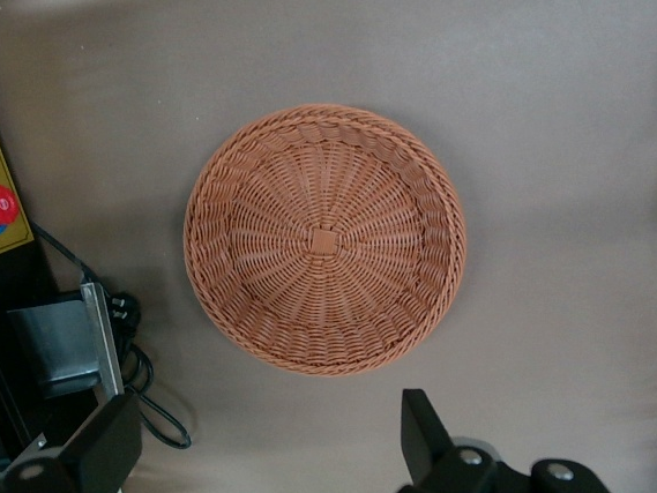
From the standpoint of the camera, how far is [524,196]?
490 mm

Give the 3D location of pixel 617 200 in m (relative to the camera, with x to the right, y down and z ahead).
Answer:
(0.317, -0.051, 0.486)

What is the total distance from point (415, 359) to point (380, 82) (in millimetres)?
327

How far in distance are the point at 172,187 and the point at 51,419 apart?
28.9 cm

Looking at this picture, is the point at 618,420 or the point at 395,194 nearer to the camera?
the point at 395,194

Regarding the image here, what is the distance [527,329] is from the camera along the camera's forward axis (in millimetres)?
534

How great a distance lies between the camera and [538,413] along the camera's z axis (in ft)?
1.856

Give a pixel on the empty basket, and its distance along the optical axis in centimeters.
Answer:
(323, 240), 50.4 centimeters

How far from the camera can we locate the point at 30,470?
0.323 feet

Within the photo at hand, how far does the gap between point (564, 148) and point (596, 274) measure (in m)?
0.153

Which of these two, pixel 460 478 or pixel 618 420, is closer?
pixel 460 478

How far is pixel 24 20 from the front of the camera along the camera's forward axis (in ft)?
1.527

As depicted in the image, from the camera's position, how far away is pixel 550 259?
508mm

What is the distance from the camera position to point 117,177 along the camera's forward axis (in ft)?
1.664

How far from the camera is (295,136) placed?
1.493 ft

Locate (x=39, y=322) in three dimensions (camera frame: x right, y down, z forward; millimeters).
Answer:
(-305, 81, 473)

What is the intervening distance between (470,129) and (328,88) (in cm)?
15.7
